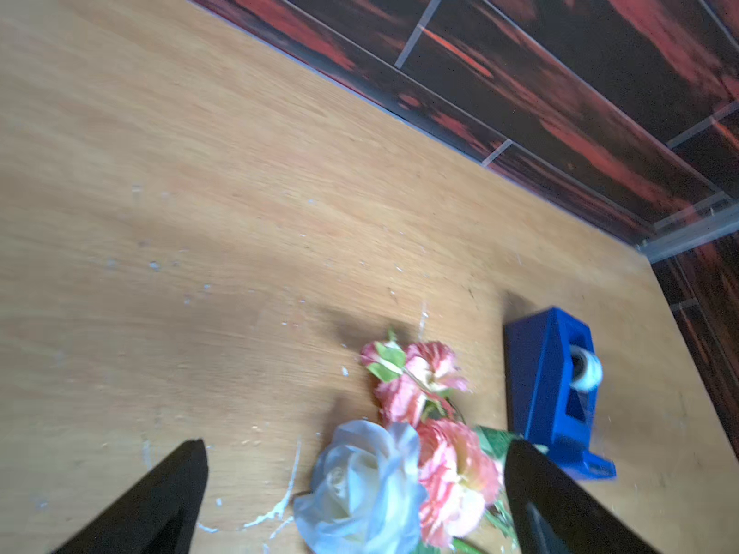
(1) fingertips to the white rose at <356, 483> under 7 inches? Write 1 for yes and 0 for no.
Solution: 1
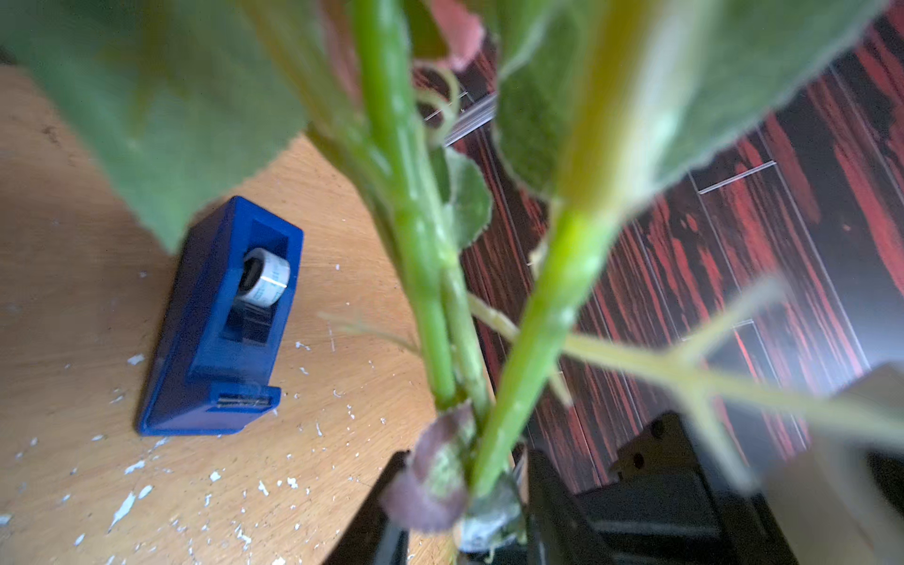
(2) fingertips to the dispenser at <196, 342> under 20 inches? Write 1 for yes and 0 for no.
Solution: 1
